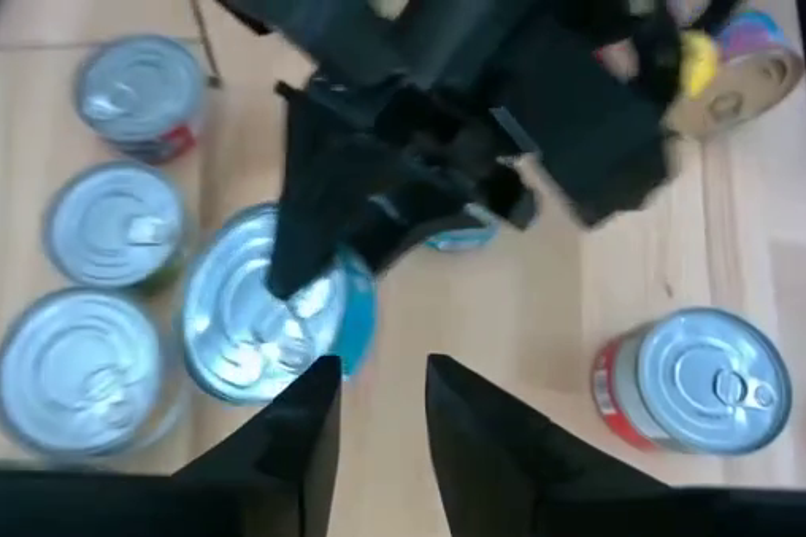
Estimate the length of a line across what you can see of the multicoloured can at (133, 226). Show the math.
Real size ≈ 8.5 cm
Edges: (48, 216), (186, 233)
Size in pixels = √((186 − 48)² + (233 − 216)²) = 139 px
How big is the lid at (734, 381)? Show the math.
Real size ≈ 8.3 cm
Edges: (638, 381), (789, 381)
Size in pixels = 789 − 638 = 151 px
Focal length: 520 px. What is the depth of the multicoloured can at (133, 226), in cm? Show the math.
Depth = focal length × real size ÷ size in pixels = 520 × 8.5 ÷ 139 = 31.8 cm
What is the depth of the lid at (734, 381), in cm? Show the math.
Depth = focal length × real size ÷ size in pixels = 520 × 8.3 ÷ 151 = 28.6 cm
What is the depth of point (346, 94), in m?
0.16
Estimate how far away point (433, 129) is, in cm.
18.2
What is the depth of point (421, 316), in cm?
37.0
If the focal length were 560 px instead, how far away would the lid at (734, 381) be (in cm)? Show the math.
Depth = focal length × real size ÷ size in pixels = 560 × 8.3 ÷ 151 = 30.8 cm
